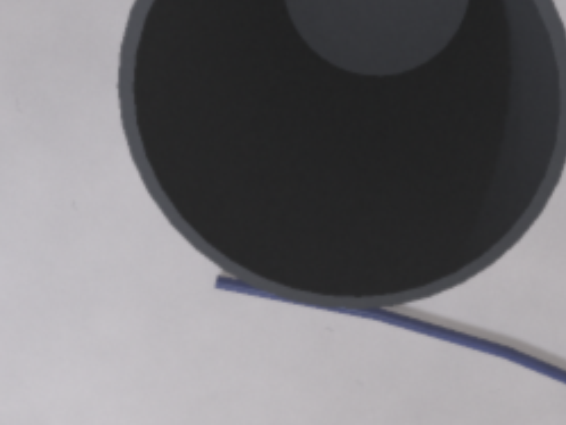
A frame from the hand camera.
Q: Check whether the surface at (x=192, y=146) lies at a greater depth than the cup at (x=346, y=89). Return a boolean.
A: false
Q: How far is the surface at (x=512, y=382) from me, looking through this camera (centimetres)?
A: approximately 34cm
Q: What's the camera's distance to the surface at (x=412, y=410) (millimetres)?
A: approximately 347mm
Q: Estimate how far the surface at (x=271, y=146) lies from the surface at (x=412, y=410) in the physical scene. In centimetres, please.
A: approximately 15cm
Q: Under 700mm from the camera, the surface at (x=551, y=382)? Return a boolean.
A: true
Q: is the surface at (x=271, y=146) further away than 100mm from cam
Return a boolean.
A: true
